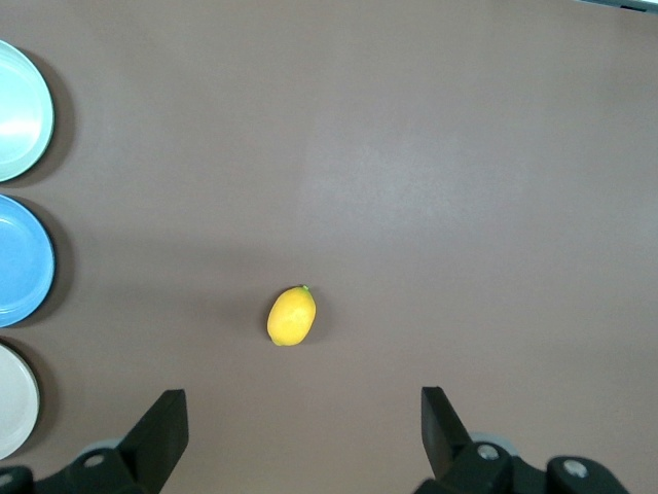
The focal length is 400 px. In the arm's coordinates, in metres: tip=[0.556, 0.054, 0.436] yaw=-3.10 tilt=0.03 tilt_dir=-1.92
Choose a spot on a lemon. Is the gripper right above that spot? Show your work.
Lemon: pixel (291, 318)
Spot straight below the gripper: (318, 263)
Offset right in the image ≈ -0.036 m
Offset up in the image ≈ -0.065 m
Image right, in the arm's axes = (cos(yaw), sin(yaw)) = (cos(-3.10), sin(-3.10)) = (-0.999, -0.042)
Image up, in the arm's axes = (-sin(yaw), cos(yaw)) = (0.042, -0.999)
Move = offset right × image right + offset up × image up = -0.036 × (-0.999, -0.042) + (-0.065) × (0.042, -0.999) = (0.033, 0.066) m
Goal = tip + move = (0.556, 0.054) + (0.033, 0.066) = (0.589, 0.120) m
Distance to move = √(0.033² + 0.066²) = 0.074 m
Lined up (within 0.02 m)? 0.074 ≥ 0.02, so no
